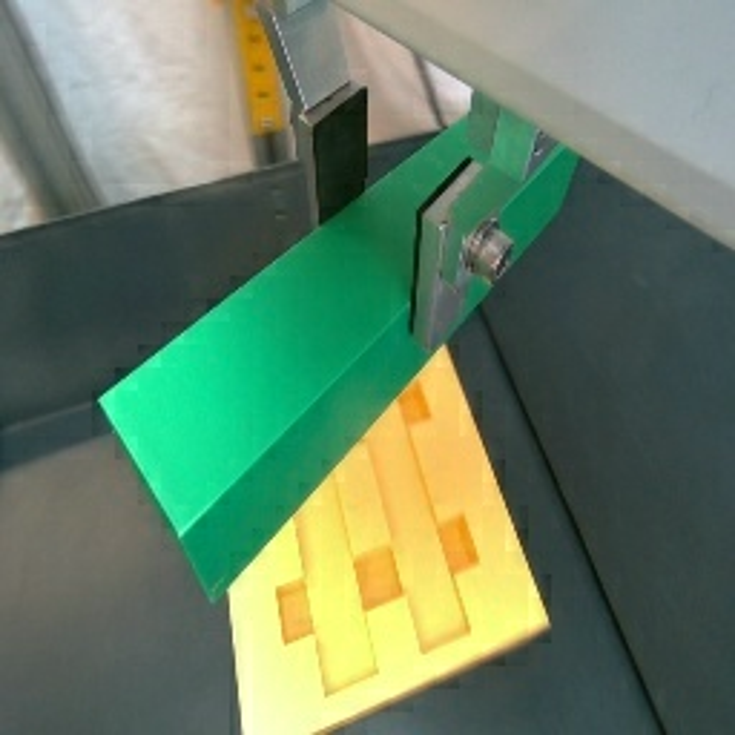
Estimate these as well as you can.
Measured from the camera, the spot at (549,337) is forty-six centimetres away.
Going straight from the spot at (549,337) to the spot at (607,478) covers twelve centimetres.
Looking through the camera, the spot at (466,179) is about thirteen centimetres away.
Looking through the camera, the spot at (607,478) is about forty centimetres away.
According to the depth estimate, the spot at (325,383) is twelve centimetres from the camera.
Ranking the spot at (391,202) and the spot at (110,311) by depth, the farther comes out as the spot at (110,311).
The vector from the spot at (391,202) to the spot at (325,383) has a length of seven centimetres.
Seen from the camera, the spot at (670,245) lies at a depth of thirty-eight centimetres.
